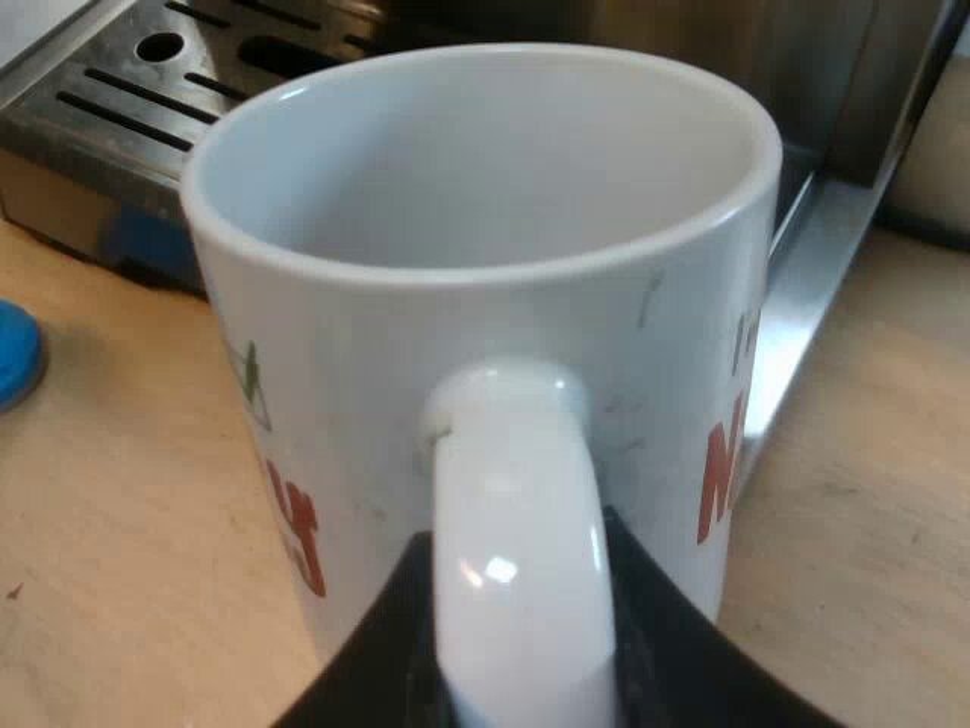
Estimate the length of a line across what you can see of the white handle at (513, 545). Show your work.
Actual size ≈ 1.6 cm
Opposite edges: (433, 550), (603, 540)
Apparent size = √((603 − 433)² + (550 − 540)²) = 170 px
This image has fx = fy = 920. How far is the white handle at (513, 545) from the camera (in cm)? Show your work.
Distance from the camera = focal length × actual size / apparent size = 920 × 1.6 / 170 = 8.7 cm
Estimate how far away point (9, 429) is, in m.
0.34
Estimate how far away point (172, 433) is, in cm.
33.6
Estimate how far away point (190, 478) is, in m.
0.33
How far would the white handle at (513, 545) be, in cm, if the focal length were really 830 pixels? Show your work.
Distance from the camera = focal length × actual size / apparent size = 830 × 1.6 / 170 = 7.8 cm
